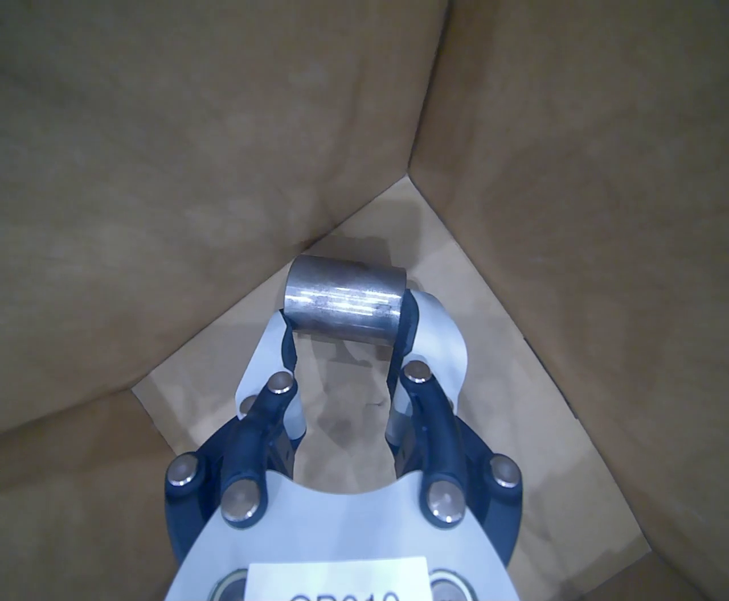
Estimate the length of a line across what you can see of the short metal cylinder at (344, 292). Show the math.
Actual size ≈ 3.7 cm
Opposite edges: (337, 338), (349, 261)
Size in pixels = √((349 − 337)² + (338 − 261)²) = 78 px
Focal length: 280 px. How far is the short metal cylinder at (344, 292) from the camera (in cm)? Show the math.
Depth = focal length × actual size ÷ size in pixels = 280 × 3.7 ÷ 78 = 13.3 cm
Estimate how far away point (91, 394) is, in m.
0.138
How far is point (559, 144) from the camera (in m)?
0.061
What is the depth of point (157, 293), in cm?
9.8
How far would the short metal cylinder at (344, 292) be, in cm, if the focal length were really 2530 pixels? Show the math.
Depth = focal length × actual size ÷ size in pixels = 2530 × 3.7 ÷ 78 = 120.0 cm
